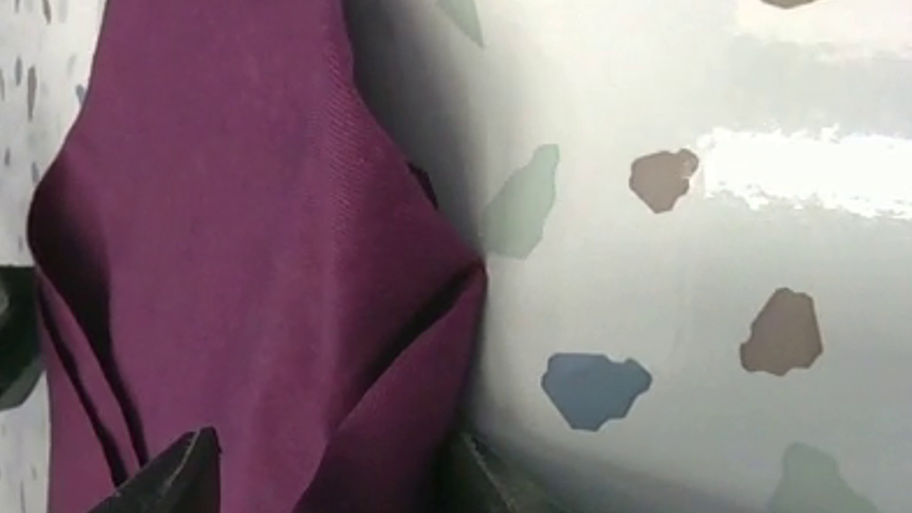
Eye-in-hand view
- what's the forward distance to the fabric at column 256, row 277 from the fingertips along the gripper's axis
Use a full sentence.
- In the pointing direction, the distance still to close between the jaws and the fabric at column 256, row 277 is 5.6 centimeters.
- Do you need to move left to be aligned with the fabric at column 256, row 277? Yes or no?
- yes
